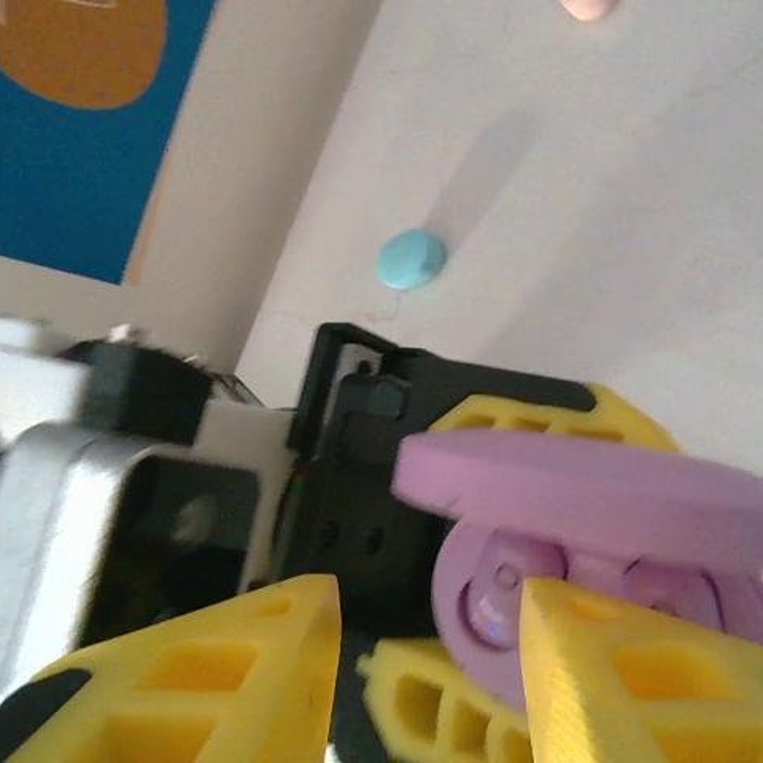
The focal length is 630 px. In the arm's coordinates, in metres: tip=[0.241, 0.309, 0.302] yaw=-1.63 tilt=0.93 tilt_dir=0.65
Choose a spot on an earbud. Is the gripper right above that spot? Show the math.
Earbud: pixel (511, 557)
Where the gripper would land: (498, 593)
Gap right in the image ≈ 0.003 m
Gap up in the image ≈ 0.006 m
Image right, in the arm's axes = (cos(yaw), sin(yaw)) = (cos(-1.63), sin(-1.63)) = (-0.059, -0.998)
Image up, in the arm's axes = (-sin(yaw), cos(yaw)) = (0.998, -0.059)
Move = gap right × image right + gap up × image up = 0.003 × (-0.059, -0.998) + 0.006 × (0.998, -0.059) = (0.006, -0.003) m
New position = tip + move = (0.241, 0.309) + (0.006, -0.003) = (0.247, 0.306) m
Distance to move = √(0.006² + (-0.003)²) = 0.007 m
Lined up (within 0.02 m)? 0.007 < 0.02, so yes
